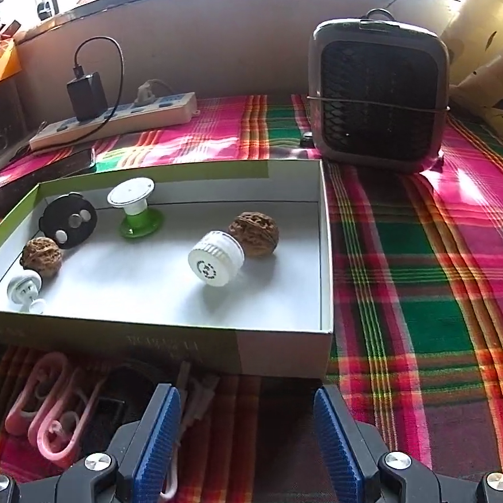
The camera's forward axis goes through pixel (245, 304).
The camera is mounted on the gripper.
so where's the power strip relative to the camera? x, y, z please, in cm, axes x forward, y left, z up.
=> 39.7, 9.3, 24.9
